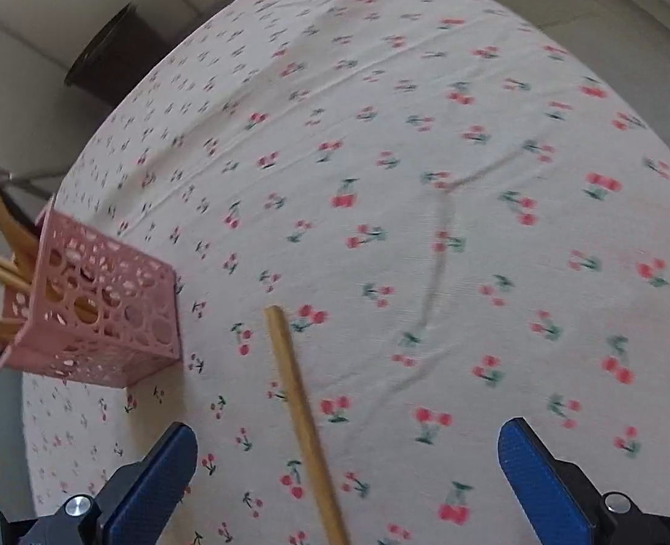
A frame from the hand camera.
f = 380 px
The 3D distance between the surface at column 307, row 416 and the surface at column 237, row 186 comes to 150 mm.
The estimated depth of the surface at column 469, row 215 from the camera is 160 mm.
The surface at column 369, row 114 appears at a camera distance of 206 mm.
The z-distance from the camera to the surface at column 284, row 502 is 154 mm.
